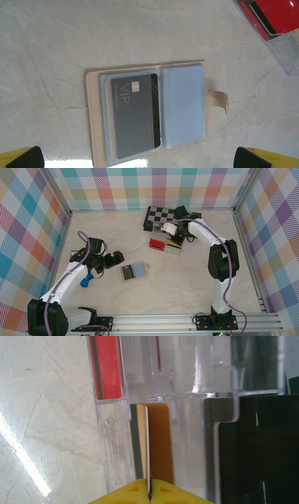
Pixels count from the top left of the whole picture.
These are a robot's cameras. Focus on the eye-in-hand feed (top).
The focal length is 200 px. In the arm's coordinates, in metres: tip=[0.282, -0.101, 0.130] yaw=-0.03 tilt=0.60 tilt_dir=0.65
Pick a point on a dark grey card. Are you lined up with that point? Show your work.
Dark grey card: at (134, 115)
Spot straight below the gripper: (82, 110)
Error right in the image: about 0.051 m
Error up in the image: about -0.008 m
Image right, in the arm's axes = (cos(yaw), sin(yaw)) = (cos(-0.03), sin(-0.03)) = (1.000, -0.030)
Image up, in the arm's axes = (-sin(yaw), cos(yaw)) = (0.030, 1.000)
Move = error right * image right + error up * image up = 0.051 * (1.000, -0.030) + (-0.008) * (0.030, 1.000) = (0.051, -0.010) m
New position = tip + move = (0.282, -0.101) + (0.051, -0.010) = (0.333, -0.111) m
Distance to move = sqrt(0.051^2 + (-0.010)^2) = 0.052 m
Lined up (within 0.02 m)? 0.052 >= 0.02, so no
